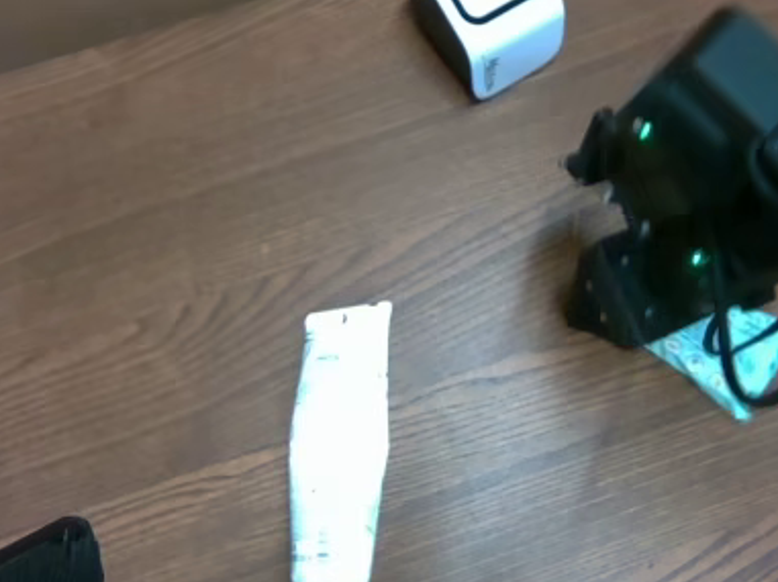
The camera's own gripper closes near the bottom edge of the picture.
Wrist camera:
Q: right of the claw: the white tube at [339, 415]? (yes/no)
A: no
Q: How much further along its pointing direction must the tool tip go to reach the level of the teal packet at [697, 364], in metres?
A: 0.345 m
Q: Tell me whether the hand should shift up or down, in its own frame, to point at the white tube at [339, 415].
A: down
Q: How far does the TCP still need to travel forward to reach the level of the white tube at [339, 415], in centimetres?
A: 30.3 cm
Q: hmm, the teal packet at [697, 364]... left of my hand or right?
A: right
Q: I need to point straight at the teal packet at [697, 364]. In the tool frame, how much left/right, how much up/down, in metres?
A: 0.186 m to the right / 0.165 m down
